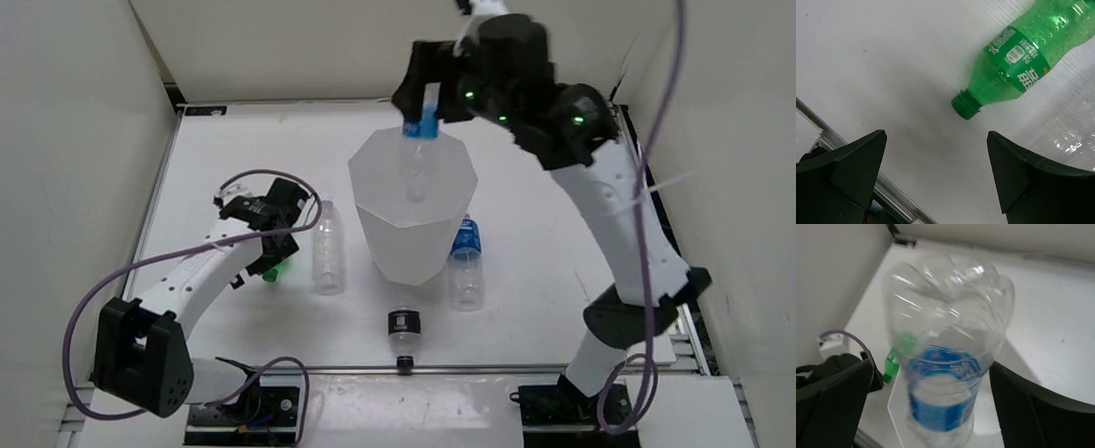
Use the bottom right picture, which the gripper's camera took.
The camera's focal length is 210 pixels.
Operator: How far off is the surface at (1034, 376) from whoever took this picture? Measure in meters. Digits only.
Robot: 0.266
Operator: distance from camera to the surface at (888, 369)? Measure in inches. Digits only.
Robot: 24.2
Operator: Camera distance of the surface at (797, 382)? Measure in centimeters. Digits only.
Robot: 32.3
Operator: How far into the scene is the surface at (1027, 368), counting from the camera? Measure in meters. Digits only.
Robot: 0.274
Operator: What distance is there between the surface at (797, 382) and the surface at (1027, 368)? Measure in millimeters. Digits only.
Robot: 357
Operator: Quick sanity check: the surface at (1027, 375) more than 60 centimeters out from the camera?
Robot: No
